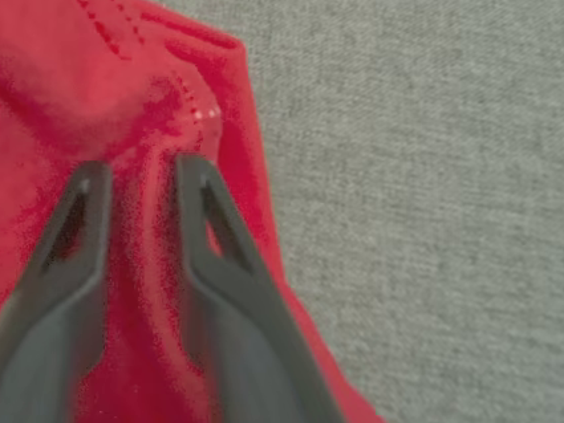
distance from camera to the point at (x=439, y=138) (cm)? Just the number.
14.2
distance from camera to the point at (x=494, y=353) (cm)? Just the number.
12.6
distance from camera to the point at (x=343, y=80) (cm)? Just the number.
14.2
